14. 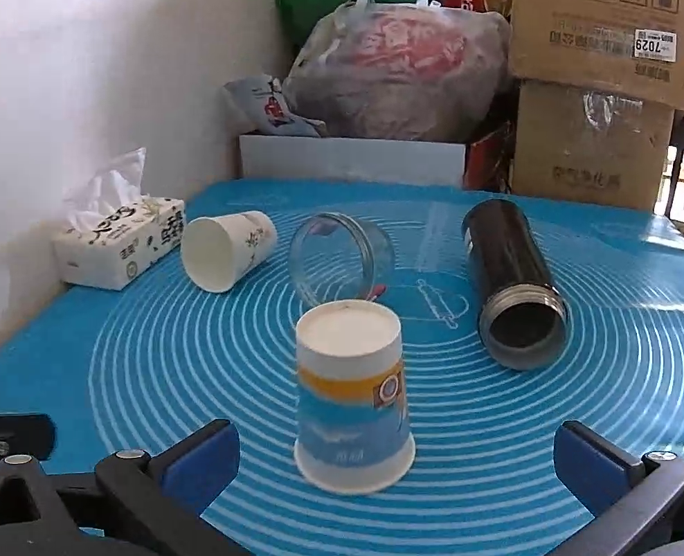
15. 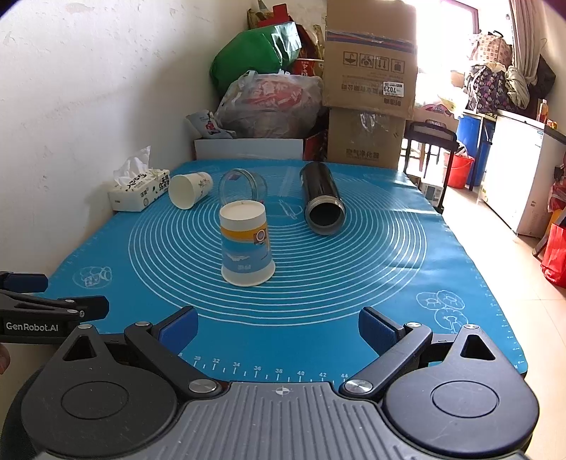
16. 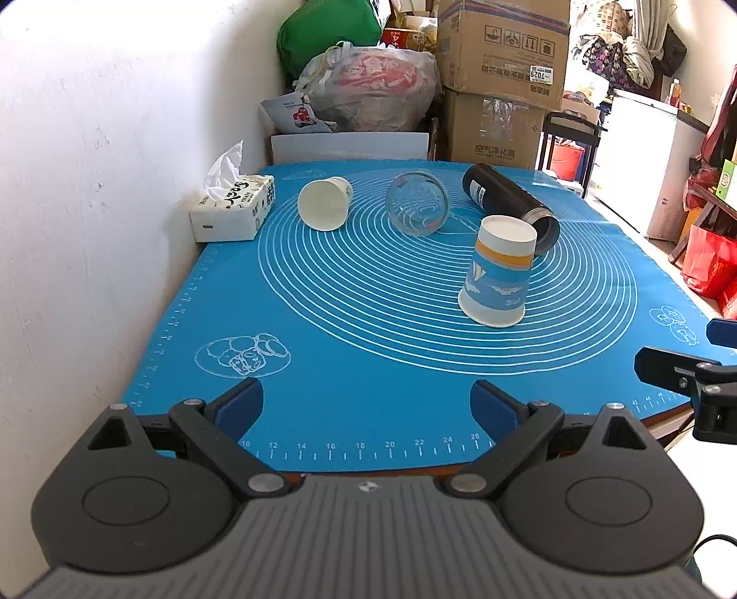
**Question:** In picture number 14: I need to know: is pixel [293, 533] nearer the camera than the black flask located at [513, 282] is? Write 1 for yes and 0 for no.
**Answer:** 1

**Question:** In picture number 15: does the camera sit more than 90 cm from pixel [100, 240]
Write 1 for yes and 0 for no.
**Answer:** 0

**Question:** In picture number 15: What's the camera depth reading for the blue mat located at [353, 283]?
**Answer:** That's 31.9 cm.

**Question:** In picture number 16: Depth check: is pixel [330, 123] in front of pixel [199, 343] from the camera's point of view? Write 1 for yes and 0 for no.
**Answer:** 0

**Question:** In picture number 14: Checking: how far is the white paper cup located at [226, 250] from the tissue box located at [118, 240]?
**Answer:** Roughly 11.3 cm in a straight line.

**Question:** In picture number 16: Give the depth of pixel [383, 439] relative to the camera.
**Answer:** Pixel [383, 439] sits about 21.7 cm away.

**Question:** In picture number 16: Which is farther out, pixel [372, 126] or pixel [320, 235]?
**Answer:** I think pixel [372, 126].

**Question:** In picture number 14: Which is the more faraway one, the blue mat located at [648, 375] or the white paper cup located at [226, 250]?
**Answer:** The farther one is the white paper cup.

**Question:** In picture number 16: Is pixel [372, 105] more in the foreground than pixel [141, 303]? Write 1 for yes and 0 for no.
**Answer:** 0

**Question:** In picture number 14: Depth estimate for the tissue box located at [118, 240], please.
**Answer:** Looks like 46.3 cm.

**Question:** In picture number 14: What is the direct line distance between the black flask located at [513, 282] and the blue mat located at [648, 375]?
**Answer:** I'd say 12.9 cm.

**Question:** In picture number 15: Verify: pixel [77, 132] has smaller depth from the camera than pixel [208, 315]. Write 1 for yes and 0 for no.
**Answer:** 0

